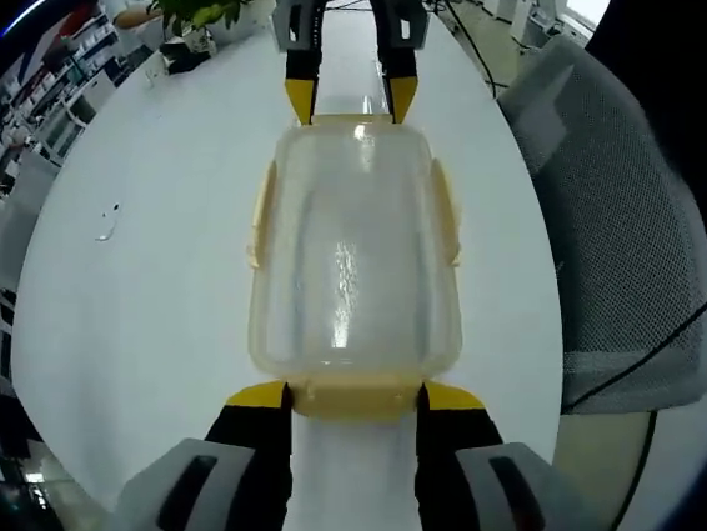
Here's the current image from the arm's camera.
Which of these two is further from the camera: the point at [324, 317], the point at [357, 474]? Between the point at [324, 317] and the point at [357, 474], the object deeper in the scene is the point at [357, 474].
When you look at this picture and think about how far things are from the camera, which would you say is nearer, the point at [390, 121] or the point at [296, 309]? Weighing the point at [390, 121] against the point at [296, 309] for camera distance, the nearer is the point at [296, 309].
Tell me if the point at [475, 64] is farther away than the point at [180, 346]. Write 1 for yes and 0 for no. 1
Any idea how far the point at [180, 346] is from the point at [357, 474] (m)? The vector from the point at [180, 346] to the point at [357, 474] has a length of 0.200m.
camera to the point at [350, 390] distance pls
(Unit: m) Seen from the camera, the point at [350, 390] lies at a depth of 0.110m.
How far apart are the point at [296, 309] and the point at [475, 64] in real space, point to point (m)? The direct distance between the point at [296, 309] and the point at [475, 64] works out to 0.546m.
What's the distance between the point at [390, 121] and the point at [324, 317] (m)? The direct distance between the point at [390, 121] and the point at [324, 317] works out to 0.145m.
